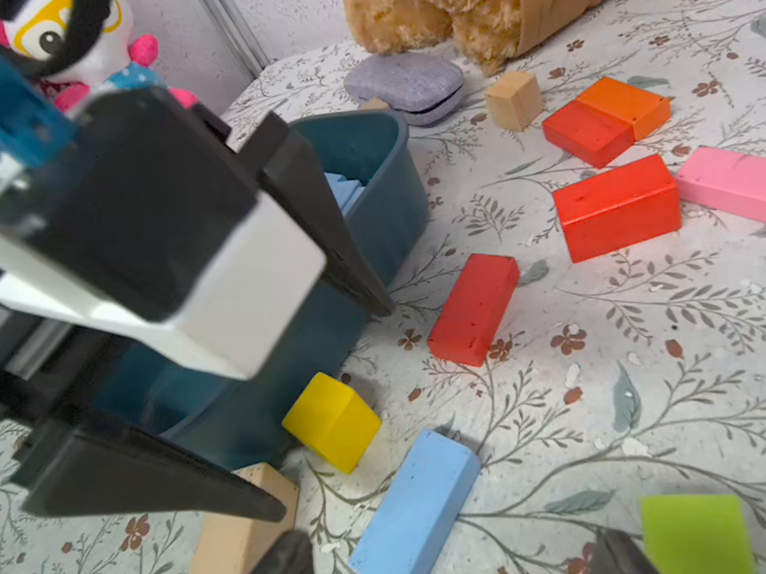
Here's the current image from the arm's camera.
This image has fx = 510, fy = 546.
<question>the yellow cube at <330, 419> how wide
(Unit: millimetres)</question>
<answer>41 mm</answer>
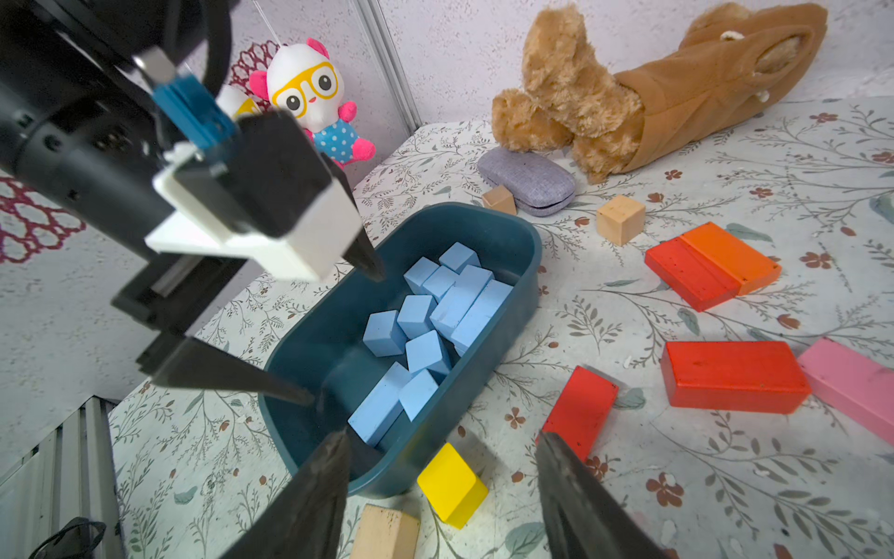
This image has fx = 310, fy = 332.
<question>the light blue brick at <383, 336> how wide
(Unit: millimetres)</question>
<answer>37 mm</answer>
